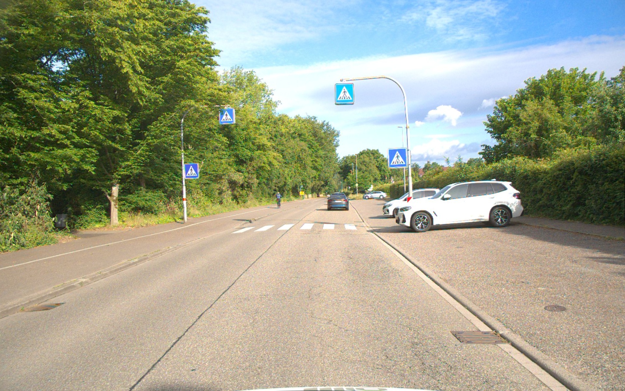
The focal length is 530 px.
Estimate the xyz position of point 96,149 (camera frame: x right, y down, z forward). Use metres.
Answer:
(-9.00, -1.67, 21.38)

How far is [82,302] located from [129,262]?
4.62 m

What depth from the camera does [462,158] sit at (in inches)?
1531

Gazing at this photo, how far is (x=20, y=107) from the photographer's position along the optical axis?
65.1ft

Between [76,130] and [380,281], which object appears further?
[76,130]

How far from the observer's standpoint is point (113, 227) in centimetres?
2553

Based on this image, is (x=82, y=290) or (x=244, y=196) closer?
(x=82, y=290)

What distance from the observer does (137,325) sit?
262 inches

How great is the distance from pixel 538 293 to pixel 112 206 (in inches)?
879

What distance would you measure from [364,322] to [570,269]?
516cm

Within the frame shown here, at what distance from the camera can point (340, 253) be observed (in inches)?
545

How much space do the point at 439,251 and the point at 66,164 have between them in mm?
13422

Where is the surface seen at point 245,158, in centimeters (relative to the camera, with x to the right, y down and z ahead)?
(-759, -336, 5534)

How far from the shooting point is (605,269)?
948cm

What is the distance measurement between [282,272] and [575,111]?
1386 inches

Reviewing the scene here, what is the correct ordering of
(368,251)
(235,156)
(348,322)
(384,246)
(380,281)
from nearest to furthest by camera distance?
(348,322), (380,281), (368,251), (384,246), (235,156)

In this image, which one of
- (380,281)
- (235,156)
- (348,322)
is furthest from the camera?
(235,156)

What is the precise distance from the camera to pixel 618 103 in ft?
83.9

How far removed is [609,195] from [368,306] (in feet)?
39.9

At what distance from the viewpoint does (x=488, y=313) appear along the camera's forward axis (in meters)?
6.86

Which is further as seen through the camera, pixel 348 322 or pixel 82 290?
pixel 82 290

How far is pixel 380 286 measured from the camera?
8.97 m

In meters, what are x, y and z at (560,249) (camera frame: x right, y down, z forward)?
(5.69, 1.28, 12.31)
